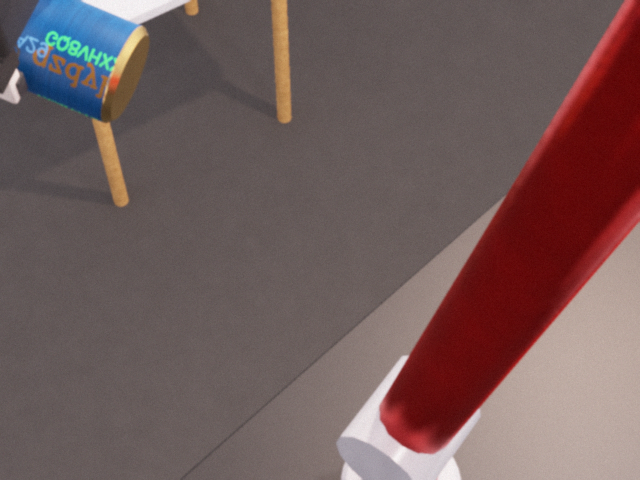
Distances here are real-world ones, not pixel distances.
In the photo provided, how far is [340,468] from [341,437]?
14.8cm

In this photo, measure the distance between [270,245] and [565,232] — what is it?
1.632m

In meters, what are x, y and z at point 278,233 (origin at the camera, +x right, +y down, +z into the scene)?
(-0.079, -0.012, 2.093)

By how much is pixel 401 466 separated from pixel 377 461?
24mm

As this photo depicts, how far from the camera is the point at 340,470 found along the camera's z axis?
2.901ft

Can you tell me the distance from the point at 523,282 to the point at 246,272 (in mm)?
1559

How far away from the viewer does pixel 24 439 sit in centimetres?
185.3

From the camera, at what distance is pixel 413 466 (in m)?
0.721

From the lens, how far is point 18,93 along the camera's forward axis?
2.206 feet

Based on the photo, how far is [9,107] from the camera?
2.278m

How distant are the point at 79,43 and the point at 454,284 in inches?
10.79

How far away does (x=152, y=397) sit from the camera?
1897 millimetres

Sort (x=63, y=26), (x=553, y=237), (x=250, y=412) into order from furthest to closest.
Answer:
(x=250, y=412) → (x=63, y=26) → (x=553, y=237)

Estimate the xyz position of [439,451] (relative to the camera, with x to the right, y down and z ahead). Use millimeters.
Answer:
(80, 142, 736)

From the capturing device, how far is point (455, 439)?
74.7cm

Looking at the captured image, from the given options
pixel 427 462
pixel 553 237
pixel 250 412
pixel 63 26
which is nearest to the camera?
pixel 553 237

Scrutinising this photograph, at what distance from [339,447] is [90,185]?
1.496 m

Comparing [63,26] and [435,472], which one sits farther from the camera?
[435,472]

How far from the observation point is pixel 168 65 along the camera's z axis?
2.344 metres

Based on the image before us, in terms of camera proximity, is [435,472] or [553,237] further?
[435,472]

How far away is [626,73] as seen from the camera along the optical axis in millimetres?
378

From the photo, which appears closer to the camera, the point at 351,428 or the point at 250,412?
the point at 351,428

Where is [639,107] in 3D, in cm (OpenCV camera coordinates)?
(11.2, -4.6, 38.2)
